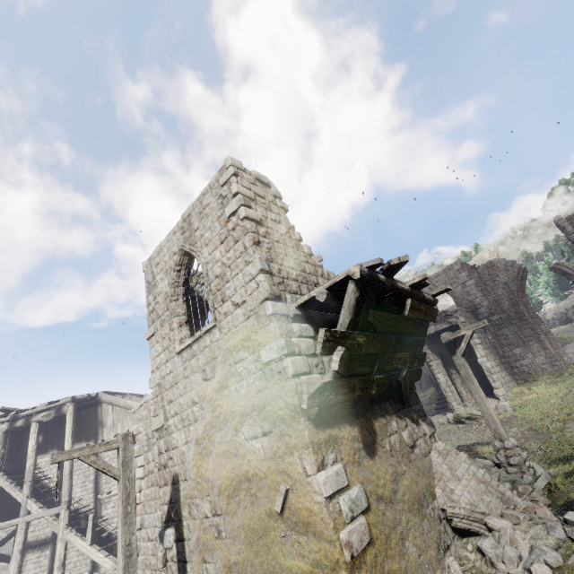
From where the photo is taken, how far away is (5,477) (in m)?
16.0

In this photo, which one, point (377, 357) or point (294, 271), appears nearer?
point (377, 357)

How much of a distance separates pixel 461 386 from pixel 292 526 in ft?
73.9

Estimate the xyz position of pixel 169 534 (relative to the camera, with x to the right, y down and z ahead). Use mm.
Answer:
(-3063, 6417, 7453)

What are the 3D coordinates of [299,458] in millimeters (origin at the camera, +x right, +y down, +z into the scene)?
(221, 3130, 5230)

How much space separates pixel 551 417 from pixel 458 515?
30.7 feet

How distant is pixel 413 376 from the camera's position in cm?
895

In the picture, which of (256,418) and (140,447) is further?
(140,447)

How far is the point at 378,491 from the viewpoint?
578cm

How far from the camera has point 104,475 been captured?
56.7ft

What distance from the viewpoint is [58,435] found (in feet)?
61.7

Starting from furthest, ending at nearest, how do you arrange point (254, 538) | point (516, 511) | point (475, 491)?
1. point (475, 491)
2. point (516, 511)
3. point (254, 538)

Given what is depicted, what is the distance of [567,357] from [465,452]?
14372 mm

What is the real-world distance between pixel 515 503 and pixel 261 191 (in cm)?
1062

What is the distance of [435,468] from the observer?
7.80 metres

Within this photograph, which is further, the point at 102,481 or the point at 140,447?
the point at 102,481

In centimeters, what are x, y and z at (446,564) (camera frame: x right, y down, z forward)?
(340, 593, 613)

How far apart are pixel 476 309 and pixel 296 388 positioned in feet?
79.8

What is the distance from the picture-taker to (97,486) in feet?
55.7

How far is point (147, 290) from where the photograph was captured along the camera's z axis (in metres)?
11.0

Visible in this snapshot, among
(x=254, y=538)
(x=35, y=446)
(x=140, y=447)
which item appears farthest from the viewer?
(x=35, y=446)

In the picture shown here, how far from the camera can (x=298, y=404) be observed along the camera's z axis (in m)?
5.46

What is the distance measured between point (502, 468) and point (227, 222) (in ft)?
35.8
